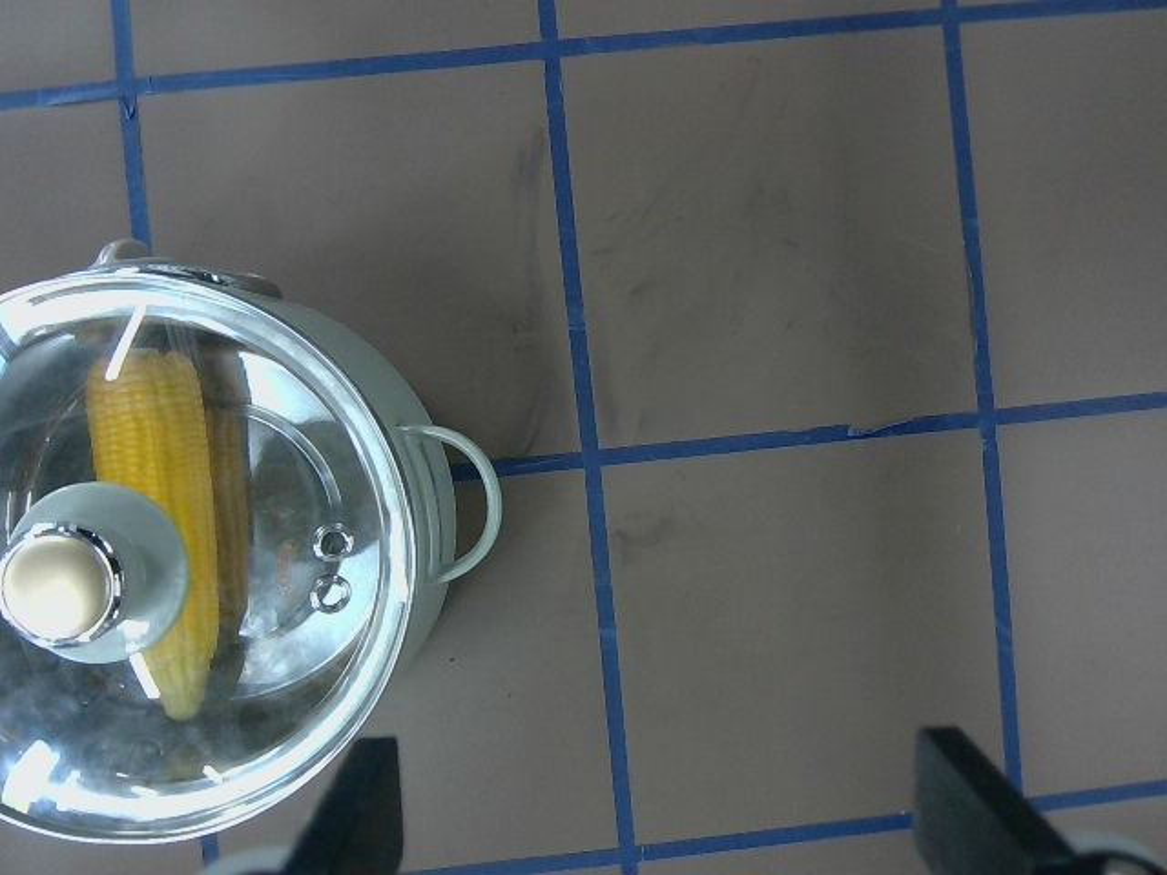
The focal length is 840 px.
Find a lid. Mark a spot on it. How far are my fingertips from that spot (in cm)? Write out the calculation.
Where the fingertips would meet: pixel (651, 748), depth ≈ 16.0 cm
Lid: pixel (310, 730), depth ≈ 37.7 cm
Forward = object depth - fingertip depth = 37.7 - 16.0 = 21.7 cm
Right of the fingertips ≈ -13.8 cm
Down from the fingertips ≈ 7.4 cm
Distance = sqrt(forward^2 + right^2 + down^2) = sqrt(21.7^2 + (-13.8)^2 + 7.4^2) = 26.8 cm
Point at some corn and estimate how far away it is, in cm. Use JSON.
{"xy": [155, 473], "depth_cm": 39.8}
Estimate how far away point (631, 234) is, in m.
0.500
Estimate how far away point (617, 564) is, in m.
0.507
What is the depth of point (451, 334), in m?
0.498
